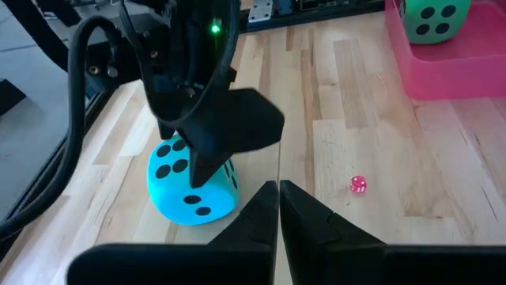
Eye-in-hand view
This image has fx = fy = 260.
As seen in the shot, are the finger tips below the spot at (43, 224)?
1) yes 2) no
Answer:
2
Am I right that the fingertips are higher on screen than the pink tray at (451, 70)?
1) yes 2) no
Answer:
2
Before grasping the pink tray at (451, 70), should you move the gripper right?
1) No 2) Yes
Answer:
2
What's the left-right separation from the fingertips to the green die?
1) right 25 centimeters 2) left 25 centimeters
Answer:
1
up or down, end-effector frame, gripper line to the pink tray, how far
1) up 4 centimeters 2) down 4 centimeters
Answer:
1
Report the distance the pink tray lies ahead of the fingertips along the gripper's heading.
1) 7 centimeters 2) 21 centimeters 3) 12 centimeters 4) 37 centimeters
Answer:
2
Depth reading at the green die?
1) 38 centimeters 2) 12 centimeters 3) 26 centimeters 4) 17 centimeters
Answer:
1
